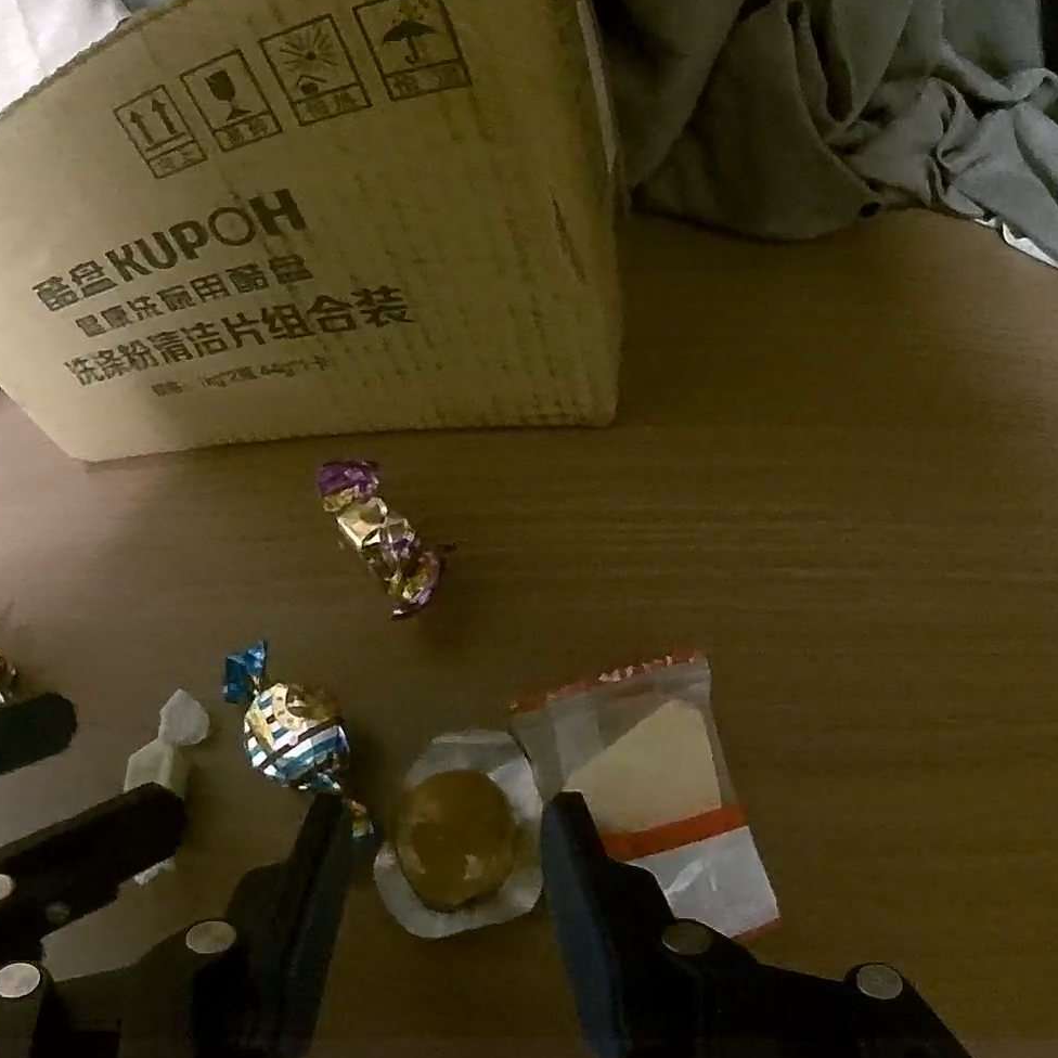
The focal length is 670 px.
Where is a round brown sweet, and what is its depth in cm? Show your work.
Location: (456, 822)
Edge pixels: (434, 775), (476, 901)
Size in the image = √((476 − 434)² + (901 − 775)²) = 133 px
True size ≈ 2.7 cm
Distance from the camera = focal length × true size ÷ size in the image = 670 × 2.7 ÷ 133 = 13.6 cm
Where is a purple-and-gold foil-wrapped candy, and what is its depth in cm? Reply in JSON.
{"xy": [409, 567], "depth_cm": 16.6}
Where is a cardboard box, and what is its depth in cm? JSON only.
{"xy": [324, 195], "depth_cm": 12.7}
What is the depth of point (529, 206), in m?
0.122
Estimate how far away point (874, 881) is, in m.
0.109
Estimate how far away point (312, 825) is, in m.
0.108
